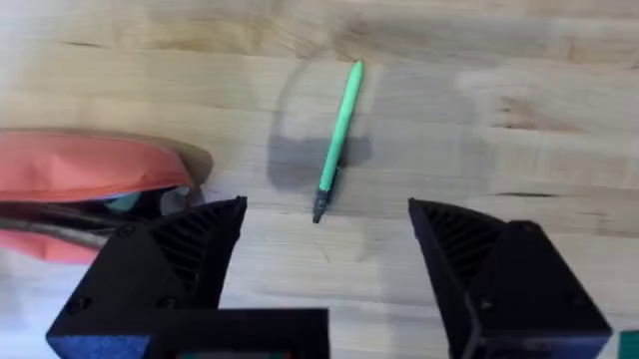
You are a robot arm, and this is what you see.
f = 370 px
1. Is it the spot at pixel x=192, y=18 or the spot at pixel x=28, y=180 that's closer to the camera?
The spot at pixel x=28, y=180
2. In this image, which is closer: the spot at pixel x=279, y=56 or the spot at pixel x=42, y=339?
The spot at pixel x=279, y=56
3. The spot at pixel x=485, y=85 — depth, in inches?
12.0 inches
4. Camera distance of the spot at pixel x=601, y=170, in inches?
12.5 inches
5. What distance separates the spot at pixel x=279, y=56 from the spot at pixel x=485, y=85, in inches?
6.8 inches
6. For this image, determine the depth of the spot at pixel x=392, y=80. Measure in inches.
12.1 inches
